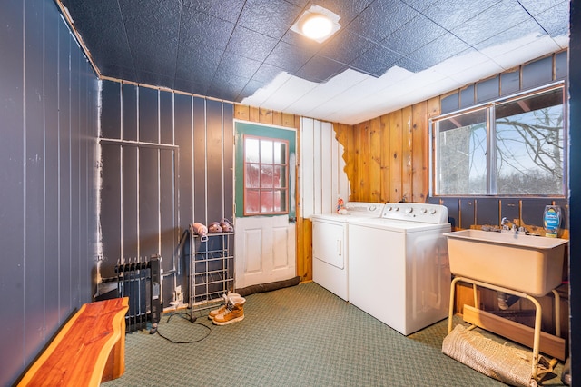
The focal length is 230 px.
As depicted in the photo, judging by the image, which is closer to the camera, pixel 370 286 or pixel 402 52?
pixel 402 52

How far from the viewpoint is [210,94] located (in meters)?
2.50

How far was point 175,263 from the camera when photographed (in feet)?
7.93

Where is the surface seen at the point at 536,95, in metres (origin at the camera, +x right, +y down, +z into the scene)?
(2.01, -0.80, 1.91)

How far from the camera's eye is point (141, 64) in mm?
1908

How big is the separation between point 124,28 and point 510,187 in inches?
127

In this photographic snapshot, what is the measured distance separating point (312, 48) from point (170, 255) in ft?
7.55

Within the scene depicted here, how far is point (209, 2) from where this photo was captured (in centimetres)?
129

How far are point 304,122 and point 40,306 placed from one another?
2.94m

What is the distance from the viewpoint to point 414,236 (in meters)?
2.03

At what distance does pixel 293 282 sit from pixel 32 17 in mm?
3068

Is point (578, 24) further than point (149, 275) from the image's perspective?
No

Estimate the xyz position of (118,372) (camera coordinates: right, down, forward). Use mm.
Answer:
(-1102, 1143, 1494)

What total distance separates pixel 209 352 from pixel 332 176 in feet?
8.23

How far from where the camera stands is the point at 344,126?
3.53 metres

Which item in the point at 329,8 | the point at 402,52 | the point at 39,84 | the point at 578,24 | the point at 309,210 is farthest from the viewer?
the point at 309,210

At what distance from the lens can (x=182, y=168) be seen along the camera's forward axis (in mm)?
2455

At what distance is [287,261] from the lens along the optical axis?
3.09 metres

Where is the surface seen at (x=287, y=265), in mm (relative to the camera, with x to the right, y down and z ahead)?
(-42, 955, 3086)

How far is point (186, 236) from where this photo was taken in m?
2.47

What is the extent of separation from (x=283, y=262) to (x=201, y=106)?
2.11 metres

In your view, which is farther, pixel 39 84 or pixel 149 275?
pixel 149 275

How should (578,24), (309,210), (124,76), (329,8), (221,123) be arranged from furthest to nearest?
(309,210) > (221,123) > (124,76) > (329,8) > (578,24)
